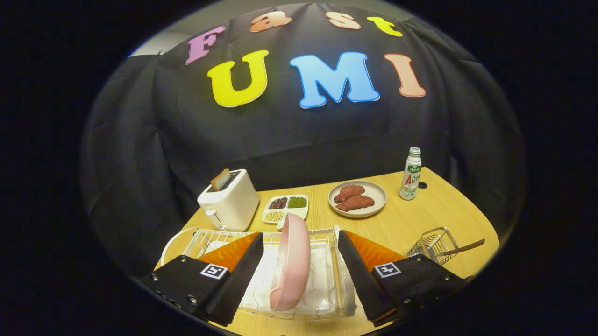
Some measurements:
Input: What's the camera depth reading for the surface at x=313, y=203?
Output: Roughly 53.4 centimeters from the viewpoint.
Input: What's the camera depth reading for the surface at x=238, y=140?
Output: Roughly 63.9 centimeters from the viewpoint.
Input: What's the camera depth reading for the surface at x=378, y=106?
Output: Roughly 55.5 centimeters from the viewpoint.
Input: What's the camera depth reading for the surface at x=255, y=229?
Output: Roughly 42.9 centimeters from the viewpoint.
